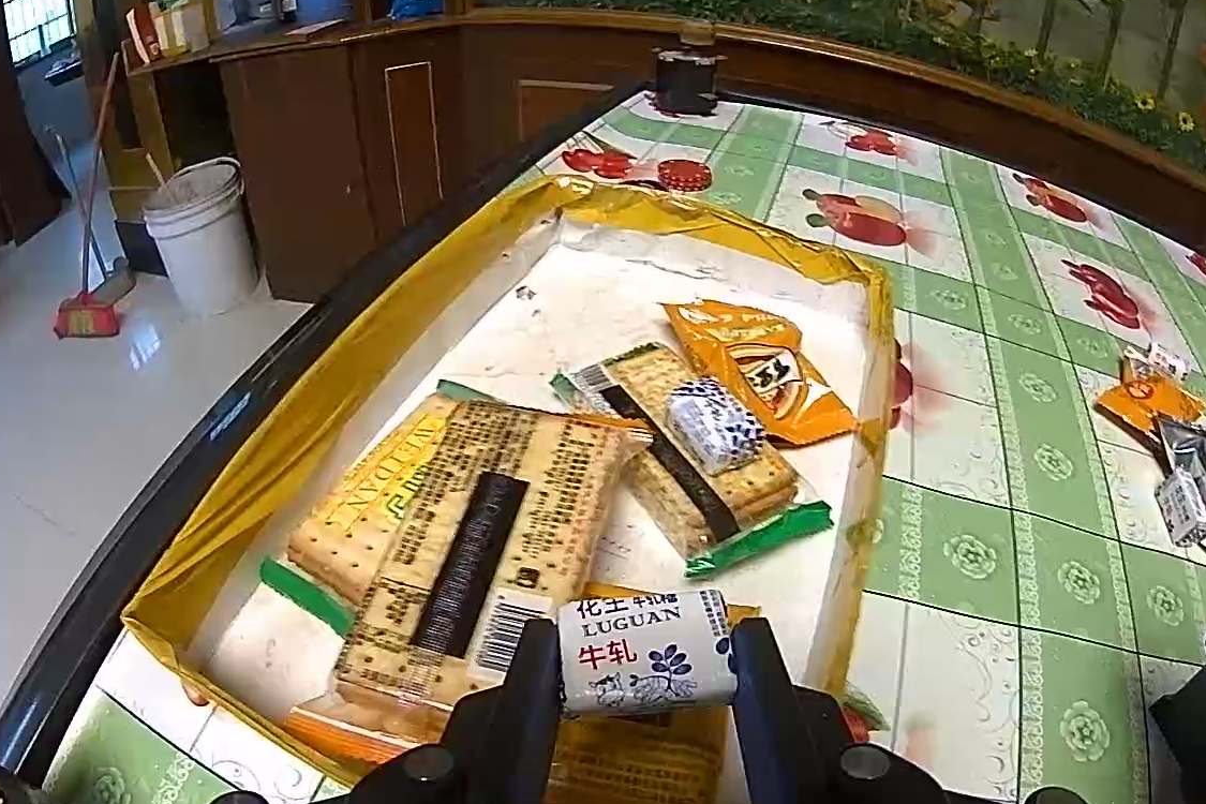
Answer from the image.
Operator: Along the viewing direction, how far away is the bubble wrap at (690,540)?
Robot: No bubble wrap in this image.
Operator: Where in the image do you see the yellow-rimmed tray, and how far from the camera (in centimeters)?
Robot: (249,492), 18.4 centimetres
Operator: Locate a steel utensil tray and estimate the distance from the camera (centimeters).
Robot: Not in view.
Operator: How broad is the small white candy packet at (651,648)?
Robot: About 3.0 centimetres.
